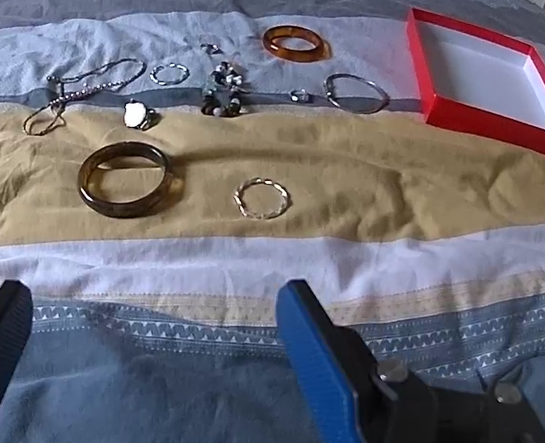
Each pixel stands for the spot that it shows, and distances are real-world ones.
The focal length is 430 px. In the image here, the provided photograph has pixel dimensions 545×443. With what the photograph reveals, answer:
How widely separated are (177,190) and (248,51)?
235 millimetres

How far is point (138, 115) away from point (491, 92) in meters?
0.433

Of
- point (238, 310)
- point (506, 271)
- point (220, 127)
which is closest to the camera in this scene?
point (238, 310)

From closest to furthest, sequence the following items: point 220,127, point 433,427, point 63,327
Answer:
point 433,427 → point 63,327 → point 220,127

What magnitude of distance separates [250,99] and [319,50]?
13.8cm

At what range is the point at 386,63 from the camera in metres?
0.493

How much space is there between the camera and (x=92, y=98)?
0.391m

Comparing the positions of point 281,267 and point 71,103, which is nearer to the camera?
point 281,267

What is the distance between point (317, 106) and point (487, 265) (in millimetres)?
225

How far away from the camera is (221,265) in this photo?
0.945 ft

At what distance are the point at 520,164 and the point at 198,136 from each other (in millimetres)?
329

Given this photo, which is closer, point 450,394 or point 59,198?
point 450,394

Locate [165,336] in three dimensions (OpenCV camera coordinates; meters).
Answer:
(-0.058, 0.066, 0.233)

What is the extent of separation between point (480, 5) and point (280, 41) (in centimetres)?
47.4

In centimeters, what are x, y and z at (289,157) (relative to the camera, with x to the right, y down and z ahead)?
(1.4, -5.2, 35.6)

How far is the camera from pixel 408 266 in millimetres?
306

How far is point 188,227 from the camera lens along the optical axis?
11.80 inches

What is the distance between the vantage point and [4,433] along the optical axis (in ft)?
0.561

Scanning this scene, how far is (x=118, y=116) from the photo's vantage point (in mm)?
375

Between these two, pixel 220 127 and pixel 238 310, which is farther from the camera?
pixel 220 127

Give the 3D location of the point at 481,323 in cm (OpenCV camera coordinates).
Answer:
(15.5, 7.5, 28.3)

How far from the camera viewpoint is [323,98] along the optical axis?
17.14 inches

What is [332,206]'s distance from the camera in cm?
33.4
